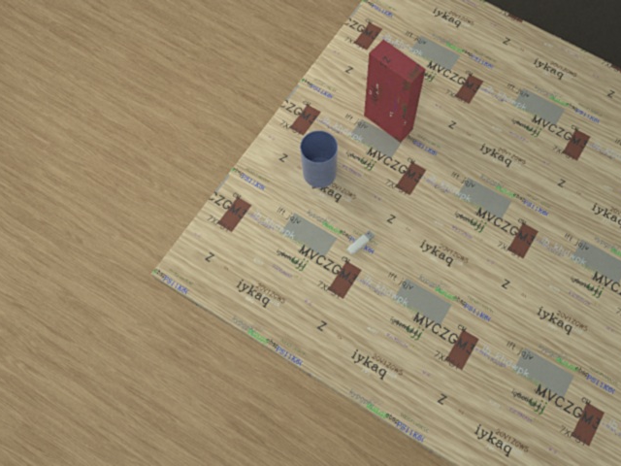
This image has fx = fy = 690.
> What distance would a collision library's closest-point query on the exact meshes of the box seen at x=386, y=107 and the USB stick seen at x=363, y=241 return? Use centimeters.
17.0
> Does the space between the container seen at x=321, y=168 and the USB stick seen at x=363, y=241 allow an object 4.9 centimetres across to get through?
yes
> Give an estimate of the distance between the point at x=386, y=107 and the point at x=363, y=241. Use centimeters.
21.8
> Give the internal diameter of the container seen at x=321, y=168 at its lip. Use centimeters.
5.5
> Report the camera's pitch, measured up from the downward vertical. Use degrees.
22
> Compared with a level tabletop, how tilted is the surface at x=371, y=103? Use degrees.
90
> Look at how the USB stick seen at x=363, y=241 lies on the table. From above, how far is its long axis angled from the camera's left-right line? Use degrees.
40
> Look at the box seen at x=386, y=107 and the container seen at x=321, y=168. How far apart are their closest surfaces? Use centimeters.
10.2
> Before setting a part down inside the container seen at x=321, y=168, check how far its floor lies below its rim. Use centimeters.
8.4
